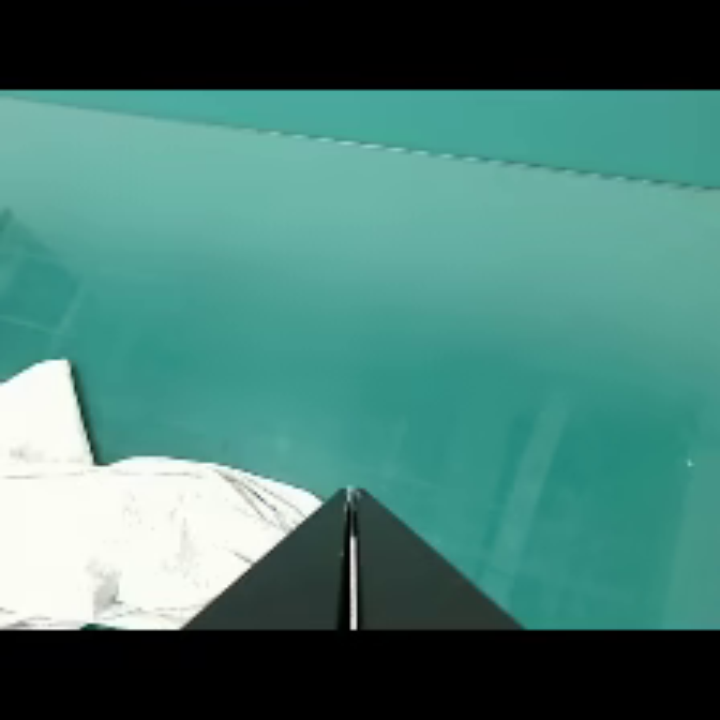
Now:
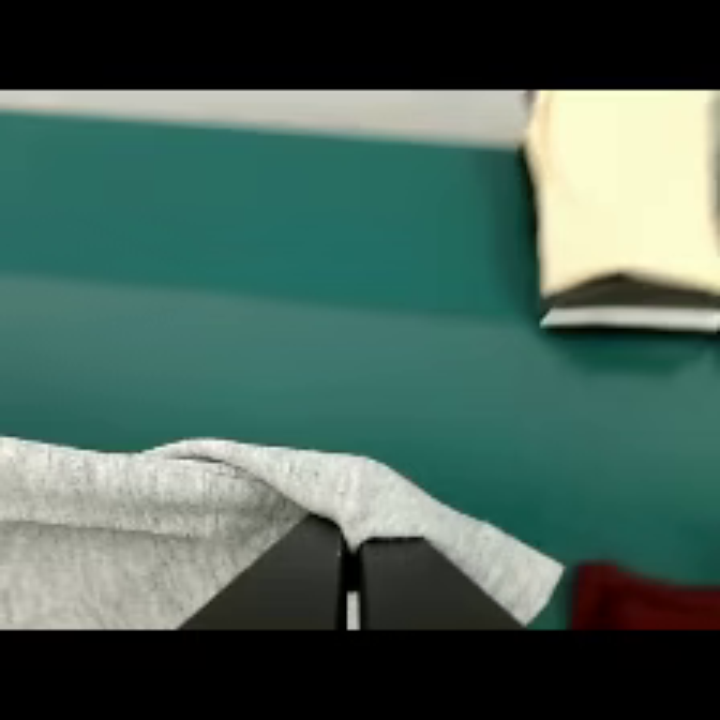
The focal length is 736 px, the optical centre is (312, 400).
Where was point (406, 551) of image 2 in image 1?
on the gripper
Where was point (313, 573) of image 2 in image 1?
on the gripper
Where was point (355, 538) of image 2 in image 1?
moved
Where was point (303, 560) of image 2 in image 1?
on the gripper
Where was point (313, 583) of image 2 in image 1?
on the gripper
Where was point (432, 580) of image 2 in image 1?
on the gripper
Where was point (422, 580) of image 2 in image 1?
on the gripper
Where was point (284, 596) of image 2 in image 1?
on the gripper
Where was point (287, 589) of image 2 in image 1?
on the gripper
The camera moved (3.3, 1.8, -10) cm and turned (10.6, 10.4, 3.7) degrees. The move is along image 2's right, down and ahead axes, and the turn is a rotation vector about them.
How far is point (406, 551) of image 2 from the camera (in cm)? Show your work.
In image 1: it moves with the camera, so can't triangulate
Depth ≈ 13.1 cm
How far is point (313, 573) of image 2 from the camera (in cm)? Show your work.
In image 1: it moves with the camera, so can't triangulate
Depth ≈ 12.2 cm
